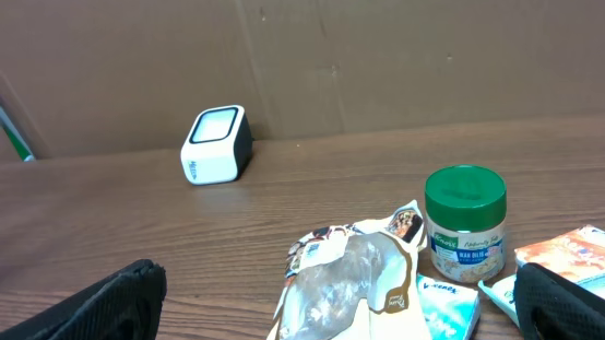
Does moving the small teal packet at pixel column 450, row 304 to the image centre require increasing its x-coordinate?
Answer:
no
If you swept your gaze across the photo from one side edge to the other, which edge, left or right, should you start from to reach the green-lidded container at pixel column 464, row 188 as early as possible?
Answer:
right
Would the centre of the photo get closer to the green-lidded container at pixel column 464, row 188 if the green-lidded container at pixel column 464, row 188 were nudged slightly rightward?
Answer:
no
